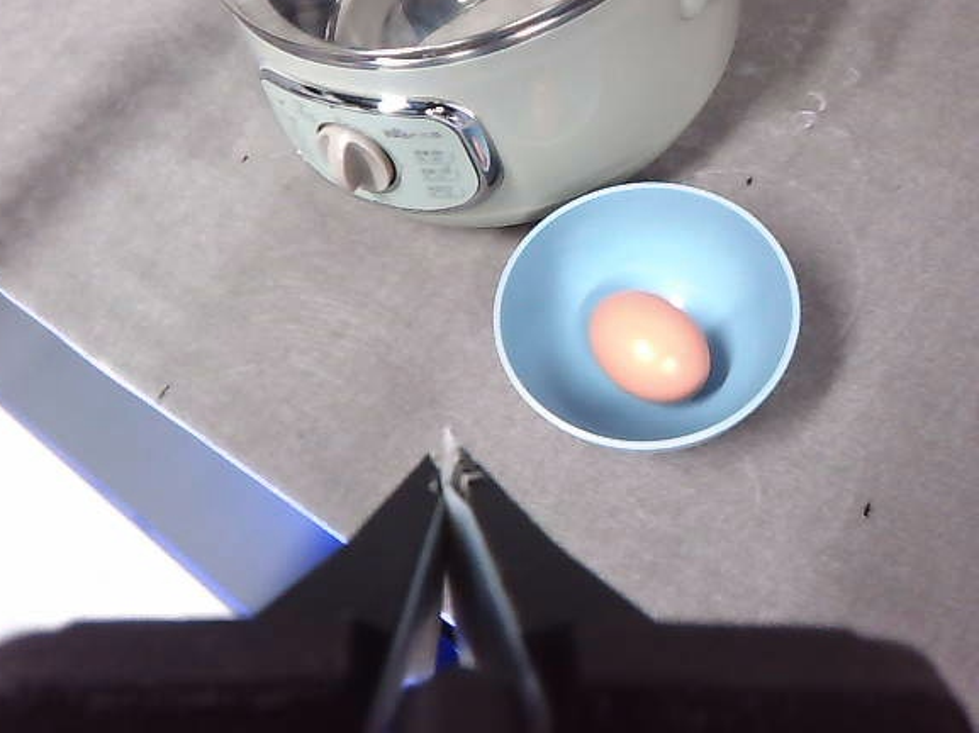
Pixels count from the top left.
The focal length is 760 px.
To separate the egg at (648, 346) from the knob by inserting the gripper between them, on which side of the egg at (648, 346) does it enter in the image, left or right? left
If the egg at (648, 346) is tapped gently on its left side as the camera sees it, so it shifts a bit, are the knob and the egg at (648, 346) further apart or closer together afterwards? further apart
